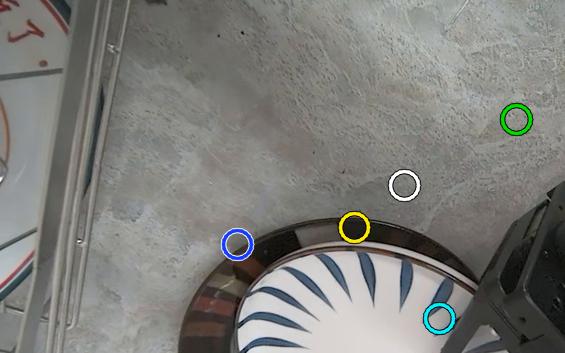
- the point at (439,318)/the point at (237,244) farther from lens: The point at (237,244)
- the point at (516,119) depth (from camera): 256mm
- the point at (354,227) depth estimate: 270mm
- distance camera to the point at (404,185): 282mm
